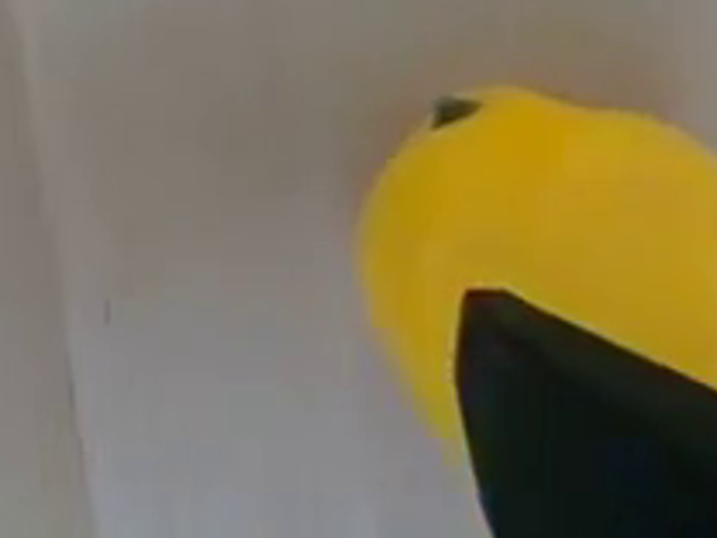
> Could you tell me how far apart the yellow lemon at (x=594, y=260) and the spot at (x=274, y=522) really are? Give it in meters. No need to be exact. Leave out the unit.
0.07
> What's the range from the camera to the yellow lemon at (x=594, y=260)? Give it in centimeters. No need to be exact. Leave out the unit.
14
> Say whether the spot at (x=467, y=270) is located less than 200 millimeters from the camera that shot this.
yes
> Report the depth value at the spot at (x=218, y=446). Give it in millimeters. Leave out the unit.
182
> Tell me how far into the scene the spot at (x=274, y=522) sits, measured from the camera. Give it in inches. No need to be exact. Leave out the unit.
7
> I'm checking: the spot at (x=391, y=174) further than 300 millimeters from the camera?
no
